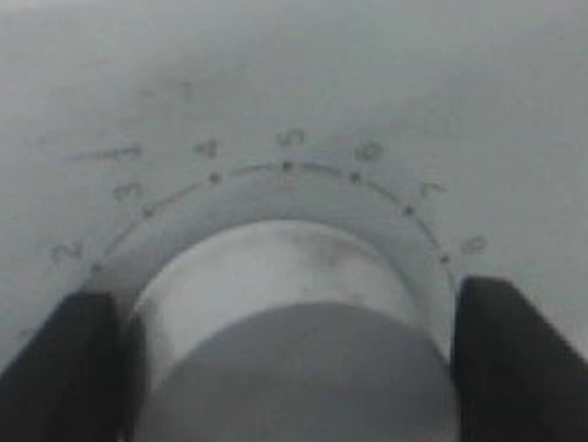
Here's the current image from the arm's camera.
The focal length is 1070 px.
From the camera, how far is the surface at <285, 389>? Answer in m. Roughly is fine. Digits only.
0.11
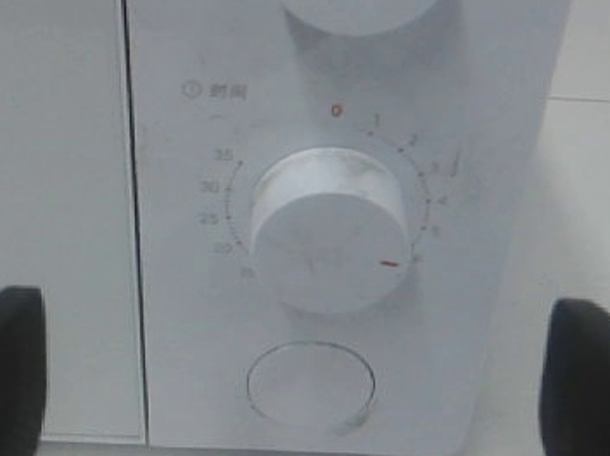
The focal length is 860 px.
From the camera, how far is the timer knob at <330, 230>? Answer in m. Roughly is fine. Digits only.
0.19
